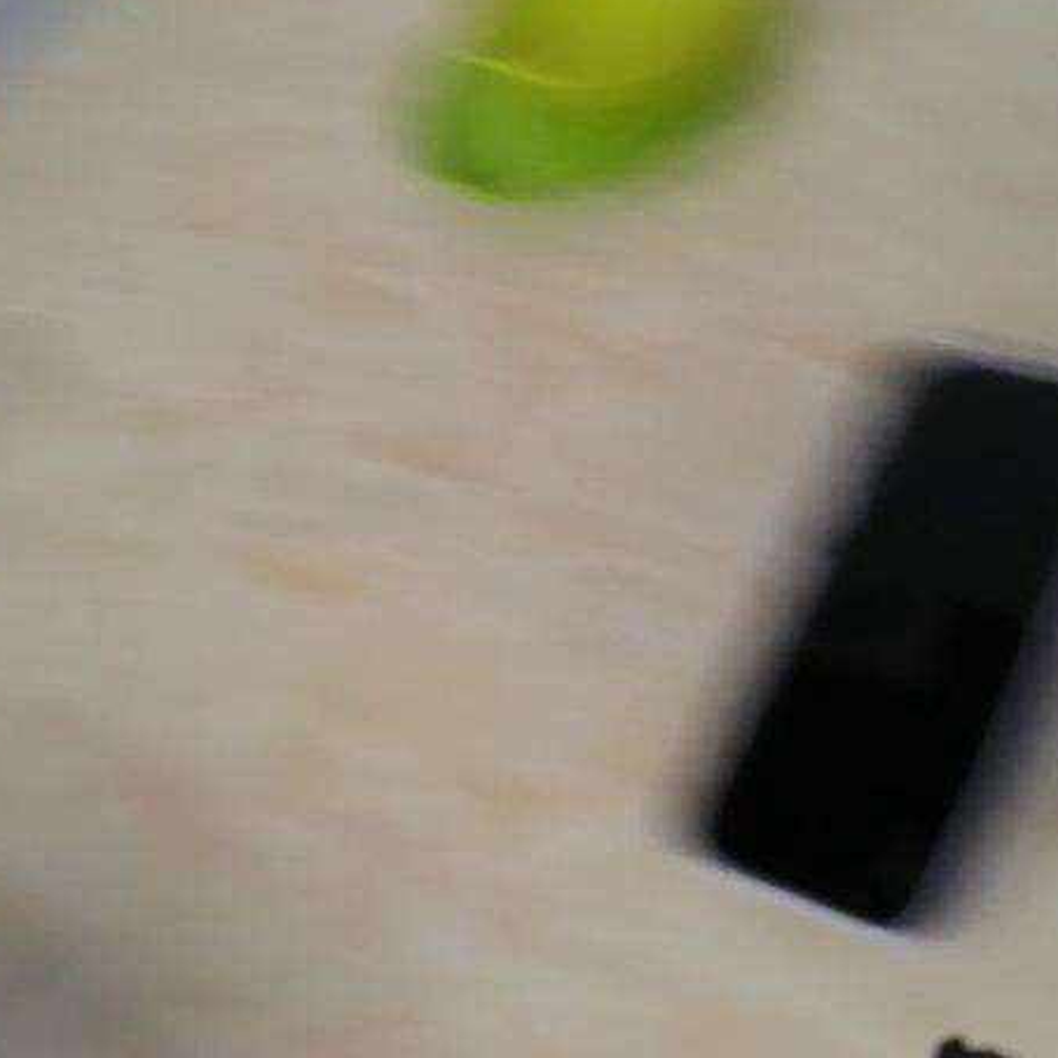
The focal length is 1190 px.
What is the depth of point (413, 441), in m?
0.383
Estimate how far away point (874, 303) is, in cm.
33.6
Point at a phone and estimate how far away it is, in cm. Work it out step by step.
Pixel: (939, 595)
Edge pixels: (816, 578), (1043, 678)
Apparent size = √((1043 - 816)² + (678 - 578)²) = 248 px
Real size ≈ 6.0 cm
Depth = focal length · real size / apparent size = 1190 · 6.0 / 248 = 28.8 cm
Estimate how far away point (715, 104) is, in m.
0.404
